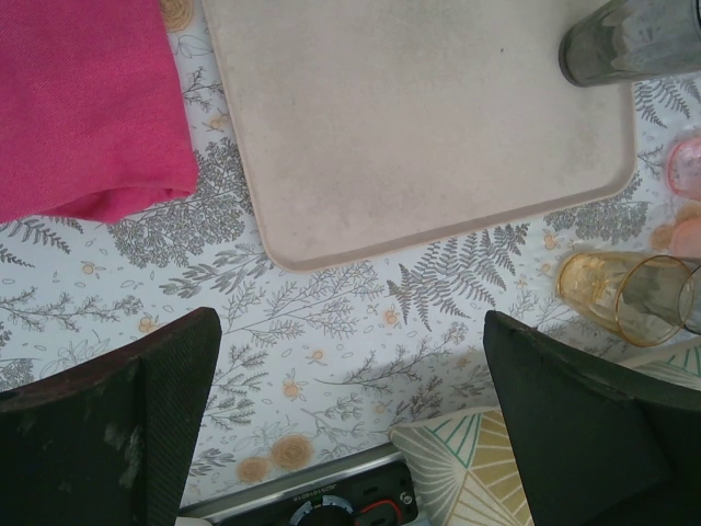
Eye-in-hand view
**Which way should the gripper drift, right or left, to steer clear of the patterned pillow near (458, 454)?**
left

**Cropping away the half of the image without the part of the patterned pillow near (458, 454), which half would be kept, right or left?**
right

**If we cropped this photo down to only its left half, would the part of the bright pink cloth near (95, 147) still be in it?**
yes

